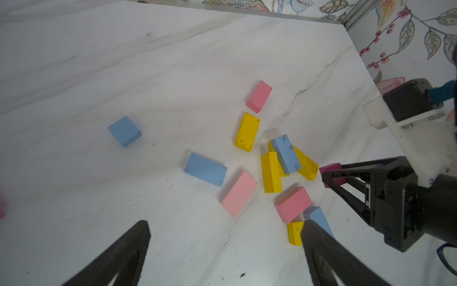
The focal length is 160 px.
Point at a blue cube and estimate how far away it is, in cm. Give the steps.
Location: (281, 144)
Edges: (277, 158), (294, 150)
Span in pixels = sqrt((294 - 277)^2 + (158 - 150)^2) = 19 px
Real span: about 3.3 cm
Depth = focal length * real span / span in pixels = 160 * 3.3 / 19 = 27.8 cm
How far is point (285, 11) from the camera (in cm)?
48.1
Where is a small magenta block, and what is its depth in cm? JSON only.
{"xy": [259, 96], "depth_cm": 31.0}
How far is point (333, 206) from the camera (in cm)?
30.1
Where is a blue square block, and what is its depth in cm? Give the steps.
Location: (124, 130)
Edges: (116, 138), (133, 124)
Span in pixels = sqrt((133 - 116)^2 + (138 - 124)^2) = 22 px
Real span: about 2.9 cm
Depth = focal length * real span / span in pixels = 160 * 2.9 / 22 = 21.1 cm
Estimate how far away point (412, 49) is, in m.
0.447
